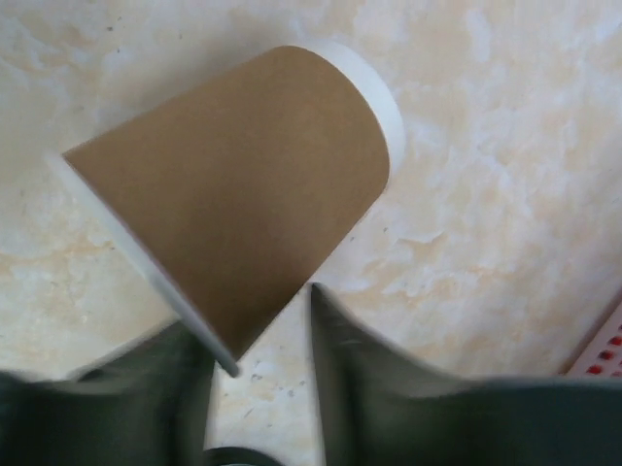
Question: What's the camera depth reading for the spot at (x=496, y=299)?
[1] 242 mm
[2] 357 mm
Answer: [1] 242 mm

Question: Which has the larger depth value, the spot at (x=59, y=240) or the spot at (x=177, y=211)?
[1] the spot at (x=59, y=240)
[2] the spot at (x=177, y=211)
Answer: [1] the spot at (x=59, y=240)

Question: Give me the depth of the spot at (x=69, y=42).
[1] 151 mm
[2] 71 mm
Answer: [1] 151 mm

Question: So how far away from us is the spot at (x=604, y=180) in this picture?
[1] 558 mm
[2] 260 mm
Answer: [2] 260 mm

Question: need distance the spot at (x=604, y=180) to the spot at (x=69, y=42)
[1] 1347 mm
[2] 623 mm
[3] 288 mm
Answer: [3] 288 mm

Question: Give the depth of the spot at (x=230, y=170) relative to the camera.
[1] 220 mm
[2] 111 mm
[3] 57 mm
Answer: [2] 111 mm

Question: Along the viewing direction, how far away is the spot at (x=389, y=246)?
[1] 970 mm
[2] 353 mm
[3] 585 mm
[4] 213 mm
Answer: [4] 213 mm

